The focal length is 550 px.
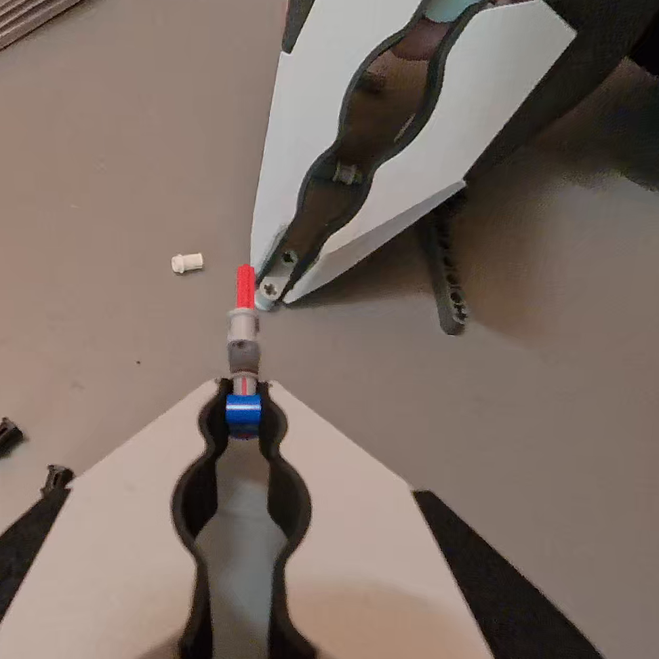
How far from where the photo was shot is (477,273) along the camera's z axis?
24.3cm

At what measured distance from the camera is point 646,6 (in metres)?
0.174

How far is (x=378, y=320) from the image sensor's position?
212 mm

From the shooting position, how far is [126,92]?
0.223 meters

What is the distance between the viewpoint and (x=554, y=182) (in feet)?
0.962

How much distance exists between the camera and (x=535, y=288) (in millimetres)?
252

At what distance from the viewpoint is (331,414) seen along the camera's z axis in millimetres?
183

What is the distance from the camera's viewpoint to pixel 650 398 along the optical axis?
24.3cm

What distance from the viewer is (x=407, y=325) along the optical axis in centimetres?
21.6

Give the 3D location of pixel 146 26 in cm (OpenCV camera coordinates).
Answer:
(-7.9, -11.8, 24.6)
